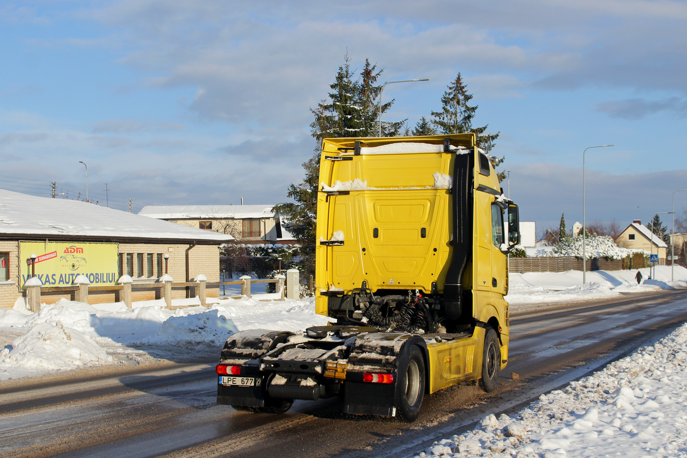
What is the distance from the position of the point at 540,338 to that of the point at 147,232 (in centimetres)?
1739

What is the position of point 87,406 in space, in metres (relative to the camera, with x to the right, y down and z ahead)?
(-3.21, 2.22, 7.47)

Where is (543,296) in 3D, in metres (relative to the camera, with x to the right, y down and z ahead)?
(11.71, 3.98, 35.03)

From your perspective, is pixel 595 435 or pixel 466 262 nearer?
pixel 595 435

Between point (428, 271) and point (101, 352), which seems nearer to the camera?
point (428, 271)

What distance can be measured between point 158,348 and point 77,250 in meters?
10.9

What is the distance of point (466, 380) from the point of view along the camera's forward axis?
7.75 meters

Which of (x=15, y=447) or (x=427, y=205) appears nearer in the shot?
(x=15, y=447)

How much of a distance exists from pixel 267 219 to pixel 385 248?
6177 cm

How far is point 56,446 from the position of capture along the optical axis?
5.74m

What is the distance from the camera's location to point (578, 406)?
21.7 feet

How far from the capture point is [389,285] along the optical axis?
26.8 ft

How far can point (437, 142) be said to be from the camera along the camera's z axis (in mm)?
8531

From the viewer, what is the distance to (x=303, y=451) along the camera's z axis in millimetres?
5574

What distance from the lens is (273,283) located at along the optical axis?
1075 inches

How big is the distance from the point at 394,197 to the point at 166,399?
13.5ft

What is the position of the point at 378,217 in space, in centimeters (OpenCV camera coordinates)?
(49, -17, 842)

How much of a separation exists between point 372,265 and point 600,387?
3333 mm

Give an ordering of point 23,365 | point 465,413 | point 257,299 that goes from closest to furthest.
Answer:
point 465,413
point 23,365
point 257,299

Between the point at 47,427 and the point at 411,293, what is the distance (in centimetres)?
463

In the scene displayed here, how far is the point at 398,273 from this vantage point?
818 centimetres

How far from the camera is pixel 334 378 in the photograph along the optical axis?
611cm

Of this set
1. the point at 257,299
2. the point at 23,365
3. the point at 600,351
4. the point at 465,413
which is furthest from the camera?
the point at 257,299
